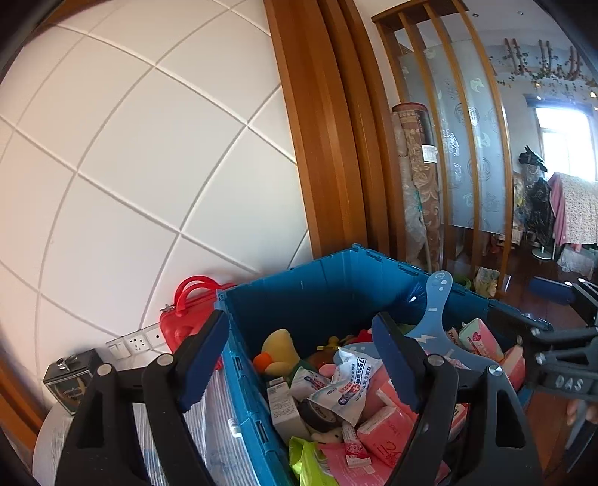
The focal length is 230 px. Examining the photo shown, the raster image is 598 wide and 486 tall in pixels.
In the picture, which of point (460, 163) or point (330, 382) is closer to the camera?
point (330, 382)

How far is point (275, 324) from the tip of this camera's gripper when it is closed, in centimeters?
48.0

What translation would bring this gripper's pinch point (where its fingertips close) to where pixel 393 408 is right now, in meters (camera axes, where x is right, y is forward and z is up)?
(0.102, 0.058, -0.132)

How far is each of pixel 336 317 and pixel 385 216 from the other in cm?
48.7

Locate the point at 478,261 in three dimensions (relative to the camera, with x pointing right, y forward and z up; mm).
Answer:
(1086, 1063, -53)

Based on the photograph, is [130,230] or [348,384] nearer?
[348,384]

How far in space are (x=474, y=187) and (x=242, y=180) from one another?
119.5 centimetres

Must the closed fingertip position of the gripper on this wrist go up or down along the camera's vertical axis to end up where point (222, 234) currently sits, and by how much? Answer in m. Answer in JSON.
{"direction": "up", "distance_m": 0.092}

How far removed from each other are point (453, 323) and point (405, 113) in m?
1.034

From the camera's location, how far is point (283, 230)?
32.56 inches

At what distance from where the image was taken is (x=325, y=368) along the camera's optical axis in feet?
1.146

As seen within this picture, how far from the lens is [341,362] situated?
0.990 ft

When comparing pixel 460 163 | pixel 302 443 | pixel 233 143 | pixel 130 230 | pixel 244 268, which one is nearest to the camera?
pixel 302 443

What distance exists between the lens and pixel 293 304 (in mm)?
593

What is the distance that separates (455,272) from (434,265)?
1.027 ft

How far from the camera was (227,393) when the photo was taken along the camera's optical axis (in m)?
0.545

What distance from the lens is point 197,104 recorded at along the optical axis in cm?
56.6

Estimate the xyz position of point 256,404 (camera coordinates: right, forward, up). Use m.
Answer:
(-0.048, 0.218, -0.173)

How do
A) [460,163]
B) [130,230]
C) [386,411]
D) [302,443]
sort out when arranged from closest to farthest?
[302,443] < [386,411] < [130,230] < [460,163]

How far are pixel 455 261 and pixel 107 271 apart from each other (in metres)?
1.820

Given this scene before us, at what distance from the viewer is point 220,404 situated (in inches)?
19.93

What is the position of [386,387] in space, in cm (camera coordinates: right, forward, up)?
(10.6, 22.8, -16.2)

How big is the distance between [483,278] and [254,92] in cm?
149.9

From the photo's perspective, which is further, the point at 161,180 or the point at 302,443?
the point at 161,180

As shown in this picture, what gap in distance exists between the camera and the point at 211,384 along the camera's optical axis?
0.581m

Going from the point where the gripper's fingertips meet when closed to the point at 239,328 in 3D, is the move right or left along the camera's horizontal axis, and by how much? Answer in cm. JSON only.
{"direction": "left", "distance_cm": 13.2}

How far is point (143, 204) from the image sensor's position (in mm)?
554
